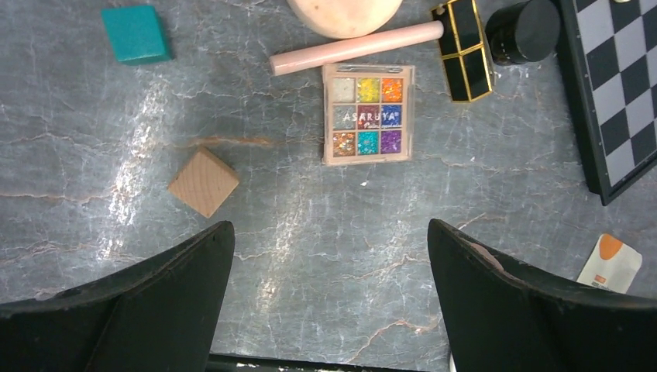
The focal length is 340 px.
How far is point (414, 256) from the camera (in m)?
0.299
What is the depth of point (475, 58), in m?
0.248
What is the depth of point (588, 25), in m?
0.279
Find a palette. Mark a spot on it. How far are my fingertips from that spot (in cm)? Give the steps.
Where the fingertips would meet: pixel (329, 228), depth: about 14.9 cm
Palette: pixel (368, 89), depth: about 24.3 cm
Ahead = object depth - fingertip depth = 24.3 - 14.9 = 9.4 cm
Right of the fingertips: about 2.7 cm
Down from the fingertips: about -8.9 cm
Distance = sqrt(ahead^2 + right^2 + down^2) = sqrt(9.4^2 + 2.7^2 + (-8.9)^2) = 13.2 cm
